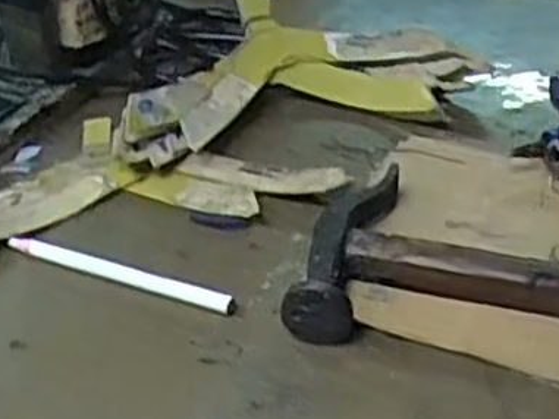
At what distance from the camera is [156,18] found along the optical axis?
0.70m

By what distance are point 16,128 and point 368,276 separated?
27.1cm

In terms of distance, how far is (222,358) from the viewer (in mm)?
423

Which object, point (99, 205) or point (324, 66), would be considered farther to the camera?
point (324, 66)

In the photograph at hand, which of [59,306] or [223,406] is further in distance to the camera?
[59,306]

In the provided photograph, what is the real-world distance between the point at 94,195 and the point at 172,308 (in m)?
0.12

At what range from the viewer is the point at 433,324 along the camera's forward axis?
1.390 feet

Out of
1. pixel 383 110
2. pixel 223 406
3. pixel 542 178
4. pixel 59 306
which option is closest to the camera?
pixel 223 406

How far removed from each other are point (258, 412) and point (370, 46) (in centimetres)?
30.1

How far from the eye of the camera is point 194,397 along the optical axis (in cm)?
40.2

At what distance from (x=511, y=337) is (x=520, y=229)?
3.28 inches

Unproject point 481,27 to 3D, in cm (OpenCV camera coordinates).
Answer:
(17.6, -15.9, 76.5)

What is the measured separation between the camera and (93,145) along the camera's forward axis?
1.900 ft

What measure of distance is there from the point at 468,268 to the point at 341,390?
0.283 ft

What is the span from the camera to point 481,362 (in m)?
0.41

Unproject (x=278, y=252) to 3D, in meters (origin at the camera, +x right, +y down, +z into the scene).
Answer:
(-0.001, 0.023, 0.481)

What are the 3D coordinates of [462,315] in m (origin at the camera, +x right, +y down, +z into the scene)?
(0.087, 0.051, 0.426)

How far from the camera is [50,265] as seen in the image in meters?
0.48

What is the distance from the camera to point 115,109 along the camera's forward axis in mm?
598

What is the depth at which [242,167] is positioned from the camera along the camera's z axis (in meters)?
0.55

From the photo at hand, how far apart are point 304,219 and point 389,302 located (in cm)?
8.7

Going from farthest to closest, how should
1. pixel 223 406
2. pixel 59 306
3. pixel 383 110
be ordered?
pixel 383 110
pixel 59 306
pixel 223 406

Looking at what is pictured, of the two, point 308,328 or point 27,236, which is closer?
point 308,328
